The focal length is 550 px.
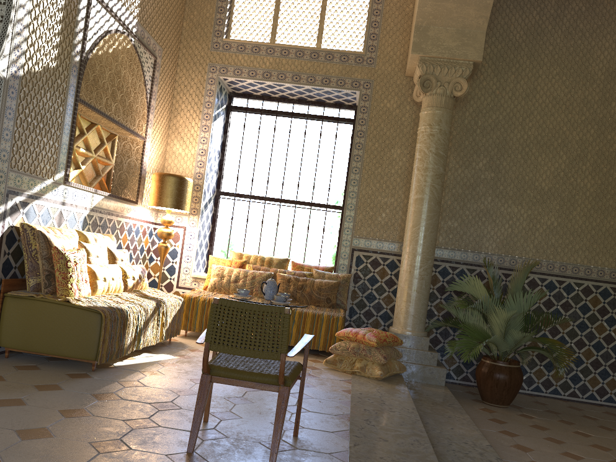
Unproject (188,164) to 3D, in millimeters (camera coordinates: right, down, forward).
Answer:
(-2359, -1322, 10984)

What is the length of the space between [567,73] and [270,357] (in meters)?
9.03

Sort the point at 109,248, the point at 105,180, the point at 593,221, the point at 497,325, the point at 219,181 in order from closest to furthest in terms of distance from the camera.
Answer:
the point at 109,248, the point at 497,325, the point at 105,180, the point at 593,221, the point at 219,181

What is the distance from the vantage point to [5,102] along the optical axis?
20.1ft

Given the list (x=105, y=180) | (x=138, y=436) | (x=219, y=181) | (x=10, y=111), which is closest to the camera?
(x=138, y=436)

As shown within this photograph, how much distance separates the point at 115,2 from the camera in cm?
836

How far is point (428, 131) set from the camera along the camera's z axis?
31.9ft

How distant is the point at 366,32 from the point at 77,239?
22.7ft

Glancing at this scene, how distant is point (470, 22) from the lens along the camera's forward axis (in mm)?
9474

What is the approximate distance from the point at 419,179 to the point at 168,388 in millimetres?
5760

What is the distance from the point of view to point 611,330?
10.1 m

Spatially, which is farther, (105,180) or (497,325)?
(105,180)

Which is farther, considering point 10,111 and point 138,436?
point 10,111

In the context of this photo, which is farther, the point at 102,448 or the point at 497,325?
the point at 497,325

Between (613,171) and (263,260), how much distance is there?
674 centimetres

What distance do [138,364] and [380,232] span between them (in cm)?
538

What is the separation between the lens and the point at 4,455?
3.67 metres

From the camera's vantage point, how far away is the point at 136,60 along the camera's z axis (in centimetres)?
925

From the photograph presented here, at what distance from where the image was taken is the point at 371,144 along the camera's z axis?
10.7m

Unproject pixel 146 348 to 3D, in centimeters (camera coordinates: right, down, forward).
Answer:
(-236, 172, 795)

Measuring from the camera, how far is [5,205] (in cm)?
630

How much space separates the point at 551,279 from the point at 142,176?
307 inches

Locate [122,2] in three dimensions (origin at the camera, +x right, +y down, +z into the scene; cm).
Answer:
(-282, -346, 857)
